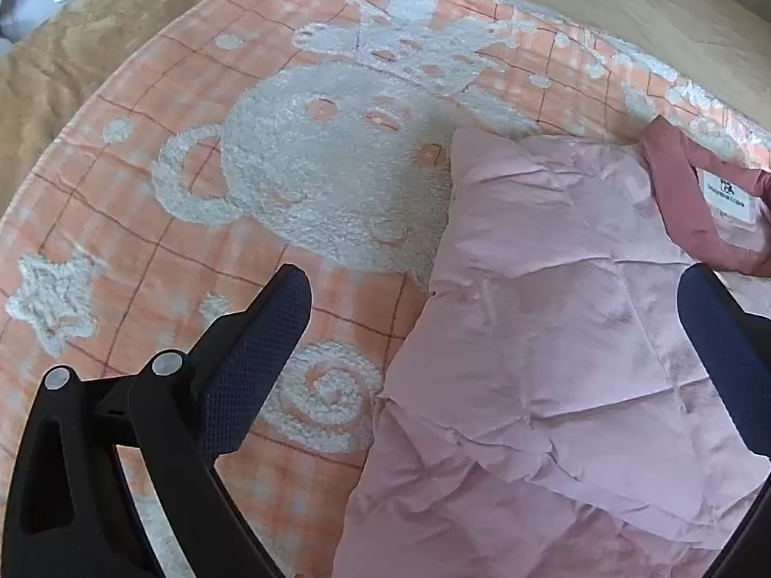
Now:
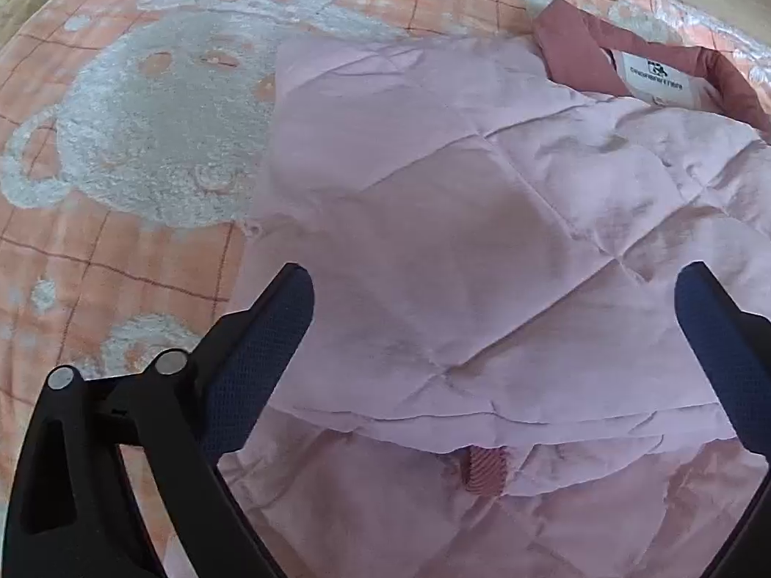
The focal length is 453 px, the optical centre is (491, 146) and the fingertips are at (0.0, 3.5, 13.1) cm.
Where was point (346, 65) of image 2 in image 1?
[520, 174]
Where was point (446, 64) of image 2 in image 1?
[597, 193]
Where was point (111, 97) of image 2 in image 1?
[278, 133]
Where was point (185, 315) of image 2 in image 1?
[363, 346]
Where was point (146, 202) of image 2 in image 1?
[324, 243]
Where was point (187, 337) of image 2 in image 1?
[363, 364]
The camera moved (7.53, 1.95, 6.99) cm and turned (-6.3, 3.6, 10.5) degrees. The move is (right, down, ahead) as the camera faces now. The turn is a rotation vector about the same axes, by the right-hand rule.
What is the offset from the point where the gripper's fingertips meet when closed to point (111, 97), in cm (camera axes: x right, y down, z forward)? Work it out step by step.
Match in image 1: (278, 133)
Lens distortion: too large to triangulate
Depth by eye: about 21.4 cm
Right of the camera: about -24.6 cm
Down from the camera: about -3.2 cm
Offset = (right, down, depth) - fingertips = (-24.6, -3.2, 21.4) - (0.0, 3.5, 13.1) = (-24.6, -6.7, 8.3) cm
If I closed now, would that point be between the fingertips? no
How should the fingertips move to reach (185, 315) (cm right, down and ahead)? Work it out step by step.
Match in image 1: (363, 346)
Lens distortion: too large to triangulate
Depth by eye: about 16.3 cm
Right of the camera: about -14.2 cm
Down from the camera: about 7.8 cm
Offset = (right, down, depth) - fingertips = (-14.2, 7.8, 16.3) - (0.0, 3.5, 13.1) = (-14.2, 4.3, 3.2) cm
If I closed now, would that point be between the fingertips? no
